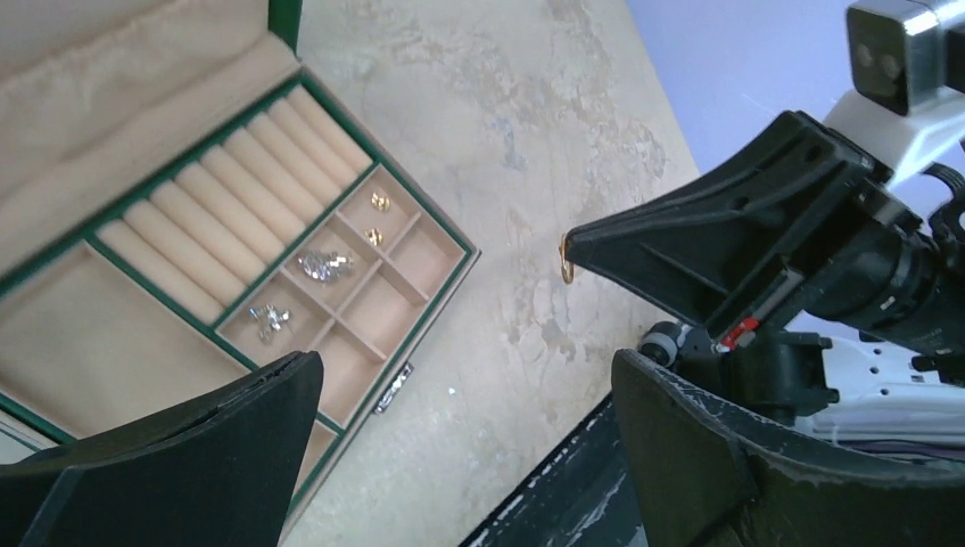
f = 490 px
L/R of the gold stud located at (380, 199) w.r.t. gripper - left
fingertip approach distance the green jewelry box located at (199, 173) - 12.6 centimeters
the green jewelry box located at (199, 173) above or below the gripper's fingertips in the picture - above
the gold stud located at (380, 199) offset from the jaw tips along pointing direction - 17.2 centimeters
